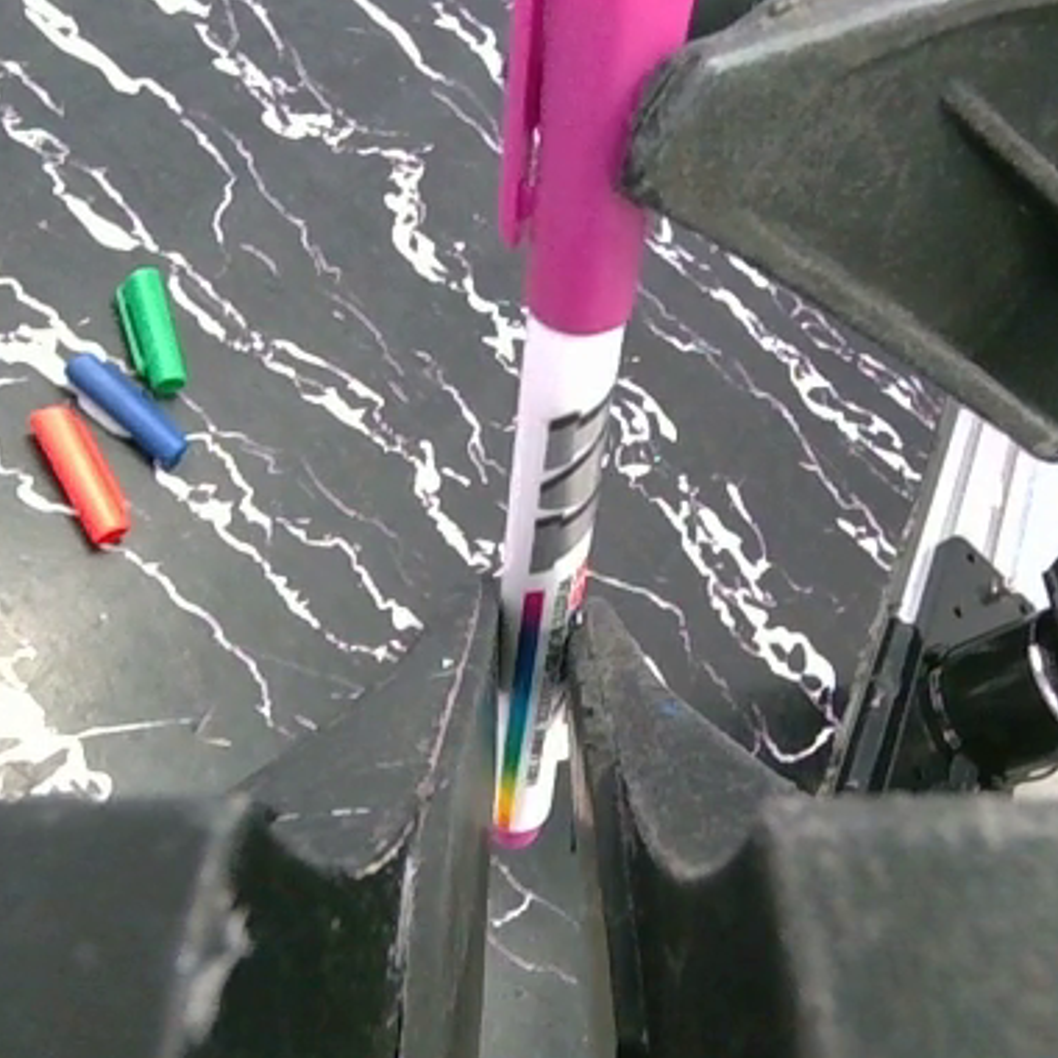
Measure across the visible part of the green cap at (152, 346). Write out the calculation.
Actual span ≈ 4.5 cm
Endpoints: (134, 270), (165, 400)
Apparent span = √((165 − 134)² + (400 − 270)²) = 134 px
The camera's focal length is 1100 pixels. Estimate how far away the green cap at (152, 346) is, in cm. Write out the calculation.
Depth = focal length × actual span / apparent span = 1100 × 4.5 / 134 = 36.9 cm
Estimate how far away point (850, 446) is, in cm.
55.3
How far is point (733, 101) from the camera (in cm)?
9.0
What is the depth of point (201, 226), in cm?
39.0
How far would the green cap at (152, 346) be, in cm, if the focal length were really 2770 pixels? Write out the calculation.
Depth = focal length × actual span / apparent span = 2770 × 4.5 / 134 = 93.0 cm
